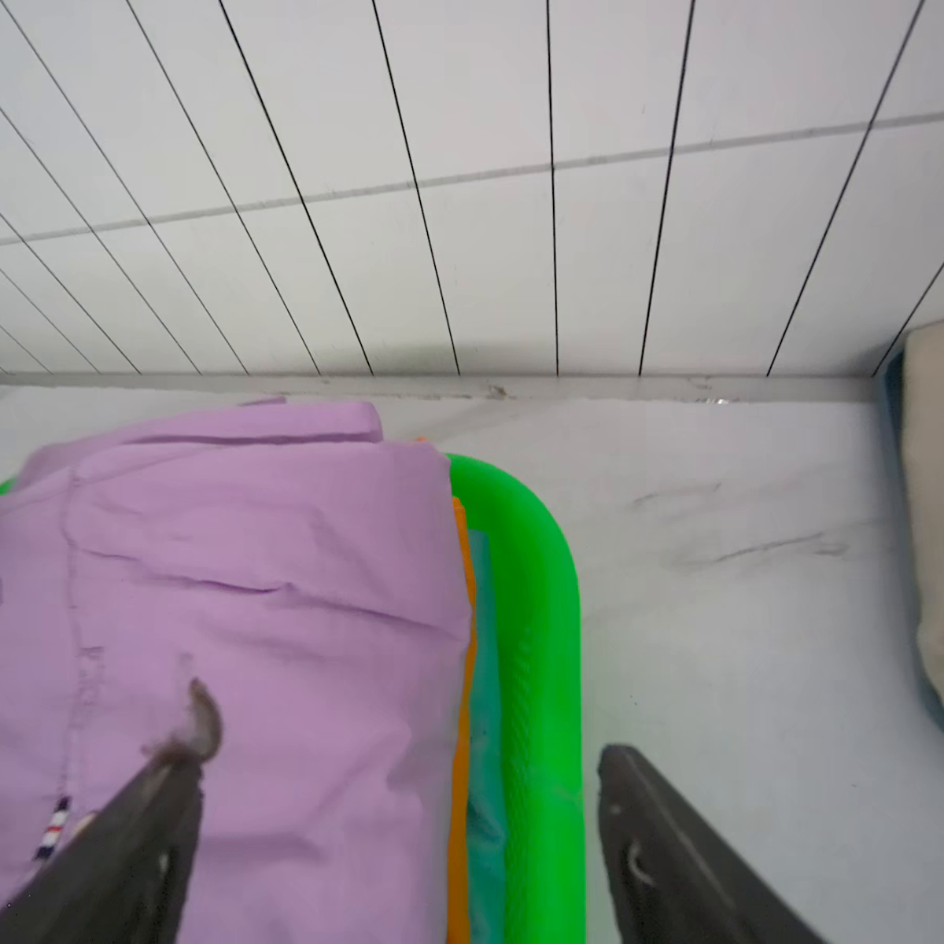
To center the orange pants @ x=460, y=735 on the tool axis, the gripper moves 0.8 inches right and 3.3 inches down.
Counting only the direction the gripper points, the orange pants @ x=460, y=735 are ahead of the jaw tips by 2.9 inches.
